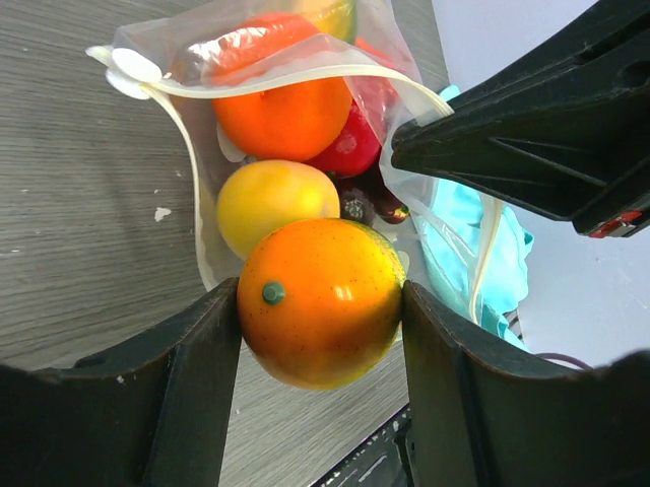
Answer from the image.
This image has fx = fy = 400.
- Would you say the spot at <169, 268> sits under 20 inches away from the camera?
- Yes.
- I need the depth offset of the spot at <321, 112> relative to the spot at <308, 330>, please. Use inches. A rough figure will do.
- By about 4 inches.
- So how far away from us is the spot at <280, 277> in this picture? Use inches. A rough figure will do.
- I'd say 5 inches.
